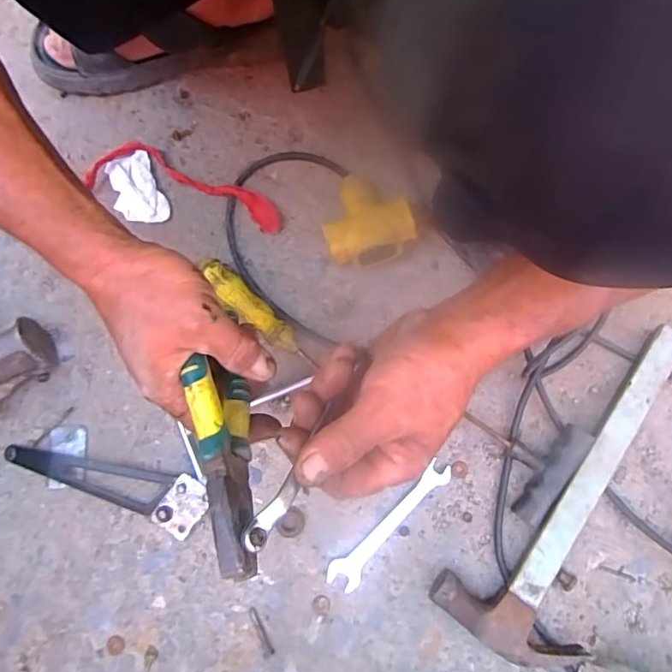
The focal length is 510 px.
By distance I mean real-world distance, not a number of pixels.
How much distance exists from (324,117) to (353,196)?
4.82 inches

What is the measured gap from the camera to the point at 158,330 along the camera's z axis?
0.286 meters

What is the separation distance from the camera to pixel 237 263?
50.6cm

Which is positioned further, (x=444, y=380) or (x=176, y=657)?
(x=176, y=657)

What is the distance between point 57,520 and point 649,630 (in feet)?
1.737

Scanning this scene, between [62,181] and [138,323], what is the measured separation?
0.093m

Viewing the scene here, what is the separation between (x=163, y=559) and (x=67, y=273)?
28.3cm

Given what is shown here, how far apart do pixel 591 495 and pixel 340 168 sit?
39.1 centimetres

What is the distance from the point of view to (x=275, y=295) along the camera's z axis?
500 millimetres

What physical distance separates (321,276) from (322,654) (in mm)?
340

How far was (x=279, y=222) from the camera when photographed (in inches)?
20.25

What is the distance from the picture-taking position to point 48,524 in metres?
0.454

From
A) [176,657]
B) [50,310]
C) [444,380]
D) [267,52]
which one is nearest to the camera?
[444,380]

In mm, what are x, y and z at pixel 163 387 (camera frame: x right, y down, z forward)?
(-102, 30, 300)

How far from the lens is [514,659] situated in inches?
16.08

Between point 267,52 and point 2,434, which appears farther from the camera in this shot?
point 267,52

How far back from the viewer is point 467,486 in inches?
18.49

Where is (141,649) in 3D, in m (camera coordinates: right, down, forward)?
(-0.166, 0.268, 0.438)

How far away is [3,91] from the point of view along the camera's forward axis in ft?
0.933

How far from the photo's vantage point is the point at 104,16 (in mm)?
440

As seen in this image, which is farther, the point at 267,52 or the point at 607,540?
the point at 267,52

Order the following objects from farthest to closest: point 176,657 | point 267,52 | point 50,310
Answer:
point 267,52 → point 50,310 → point 176,657

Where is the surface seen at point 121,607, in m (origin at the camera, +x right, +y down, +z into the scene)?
(-0.185, 0.235, 0.444)
